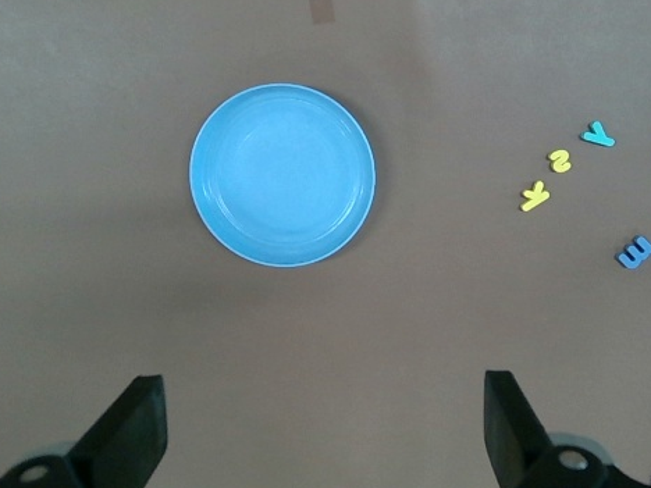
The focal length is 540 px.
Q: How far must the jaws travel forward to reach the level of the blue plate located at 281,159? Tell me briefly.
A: Around 43.0 centimeters forward.
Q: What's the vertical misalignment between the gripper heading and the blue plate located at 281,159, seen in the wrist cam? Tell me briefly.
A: Approximately 4.7 centimeters up.
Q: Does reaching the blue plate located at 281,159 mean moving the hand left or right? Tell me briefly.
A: The blue plate located at 281,159? left.
